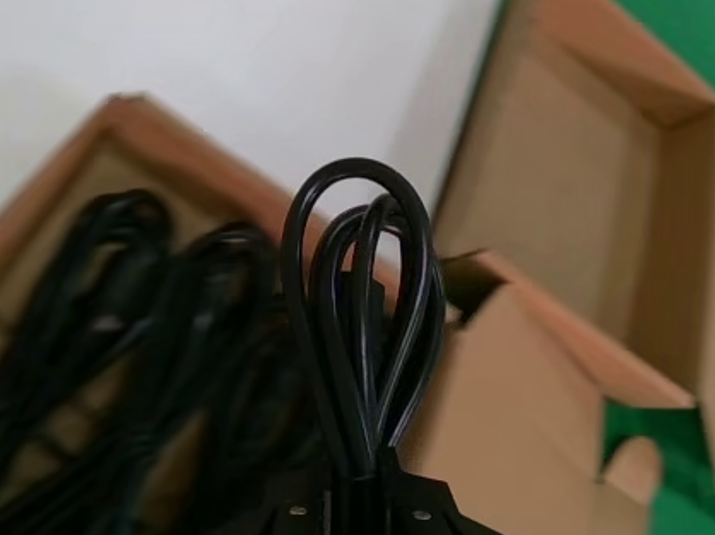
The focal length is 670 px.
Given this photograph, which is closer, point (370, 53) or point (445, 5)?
point (370, 53)

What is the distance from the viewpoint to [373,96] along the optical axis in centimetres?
39.6

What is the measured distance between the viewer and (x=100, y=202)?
0.278 m

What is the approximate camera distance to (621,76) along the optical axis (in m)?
0.515

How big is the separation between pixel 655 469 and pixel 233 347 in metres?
0.309

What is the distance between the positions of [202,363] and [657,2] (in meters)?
0.528

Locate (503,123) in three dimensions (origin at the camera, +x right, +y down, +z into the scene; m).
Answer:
(0.098, -0.097, 0.453)

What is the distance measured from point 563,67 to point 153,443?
0.400m

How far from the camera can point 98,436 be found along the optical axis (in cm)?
26.7

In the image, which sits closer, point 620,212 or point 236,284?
point 236,284

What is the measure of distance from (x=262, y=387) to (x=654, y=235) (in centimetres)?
33.9

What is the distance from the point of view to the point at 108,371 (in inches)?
10.70

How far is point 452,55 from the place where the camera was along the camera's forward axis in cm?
44.0

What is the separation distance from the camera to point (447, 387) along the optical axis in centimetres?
31.2

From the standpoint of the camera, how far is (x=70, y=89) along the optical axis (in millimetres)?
298

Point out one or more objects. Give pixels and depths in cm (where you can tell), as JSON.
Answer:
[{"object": "box", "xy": [23, 205], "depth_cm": 24.3}, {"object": "looped cord", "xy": [361, 301]}]

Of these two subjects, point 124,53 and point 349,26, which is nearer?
point 124,53

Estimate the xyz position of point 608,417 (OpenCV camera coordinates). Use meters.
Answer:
(0.160, 0.096, 0.447)
